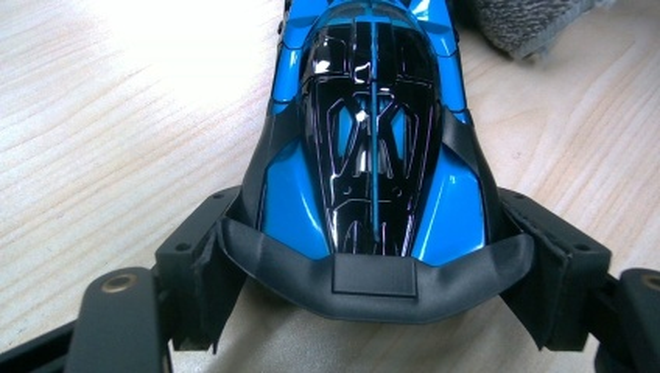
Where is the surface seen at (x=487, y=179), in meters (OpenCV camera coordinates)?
(0.037, -0.002, 0.079)

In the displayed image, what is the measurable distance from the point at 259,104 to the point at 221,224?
77 mm

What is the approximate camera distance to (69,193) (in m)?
0.116

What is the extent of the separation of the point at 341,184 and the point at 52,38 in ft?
0.557

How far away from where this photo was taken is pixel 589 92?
141mm

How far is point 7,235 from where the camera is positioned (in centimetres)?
10.8

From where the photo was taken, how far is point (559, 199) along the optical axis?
115 millimetres

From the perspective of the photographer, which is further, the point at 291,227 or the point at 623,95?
the point at 623,95

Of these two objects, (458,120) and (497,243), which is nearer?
(497,243)

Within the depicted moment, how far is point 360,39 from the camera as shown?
0.299ft

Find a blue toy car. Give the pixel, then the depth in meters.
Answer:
(374,140), 0.079 meters

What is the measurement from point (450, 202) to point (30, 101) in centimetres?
16.6

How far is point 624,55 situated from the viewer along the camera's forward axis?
153 millimetres

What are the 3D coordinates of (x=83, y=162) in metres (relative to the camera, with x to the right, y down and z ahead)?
(-0.090, -0.009, 0.122)

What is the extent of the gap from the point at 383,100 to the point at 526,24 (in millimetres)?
96

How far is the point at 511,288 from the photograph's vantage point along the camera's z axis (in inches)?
3.10

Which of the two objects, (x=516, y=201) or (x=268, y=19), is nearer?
(x=516, y=201)

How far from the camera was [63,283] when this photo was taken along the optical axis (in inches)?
3.94
